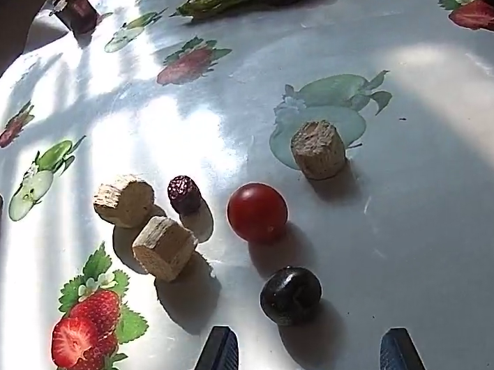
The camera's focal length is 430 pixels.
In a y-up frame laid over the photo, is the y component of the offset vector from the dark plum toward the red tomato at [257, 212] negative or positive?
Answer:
positive
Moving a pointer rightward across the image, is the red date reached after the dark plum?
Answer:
no
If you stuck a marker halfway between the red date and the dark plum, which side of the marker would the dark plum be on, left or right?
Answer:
right
